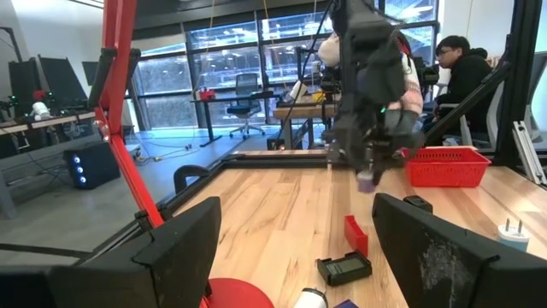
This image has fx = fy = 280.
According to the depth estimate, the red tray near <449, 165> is 0.55 m from the camera.
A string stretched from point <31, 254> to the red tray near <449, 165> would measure 2.71 m.
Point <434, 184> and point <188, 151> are 4.00 m apart.
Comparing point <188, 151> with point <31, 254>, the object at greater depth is point <188, 151>.
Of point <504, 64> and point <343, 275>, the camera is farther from point <504, 64>.
